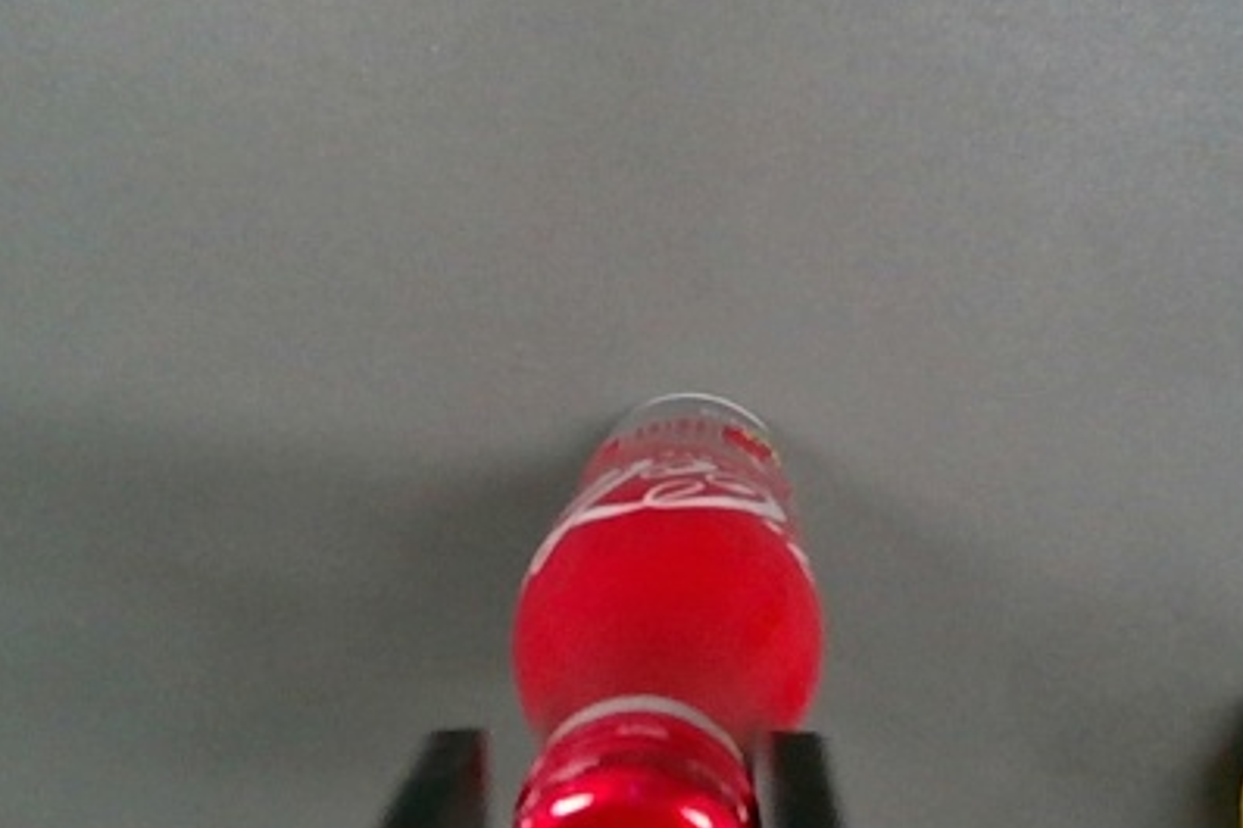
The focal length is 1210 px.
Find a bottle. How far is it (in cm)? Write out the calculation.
Pixel: (666, 632)
Edges: (517, 672), (787, 726)
Size in pixels = √((787 − 517)² + (726 − 672)²) = 275 px
True size ≈ 4.1 cm
Depth = focal length × true size / size in pixels = 1210 × 4.1 / 275 = 18.0 cm
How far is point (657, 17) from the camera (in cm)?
29.8
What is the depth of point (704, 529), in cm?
19.5
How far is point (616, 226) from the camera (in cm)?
30.5
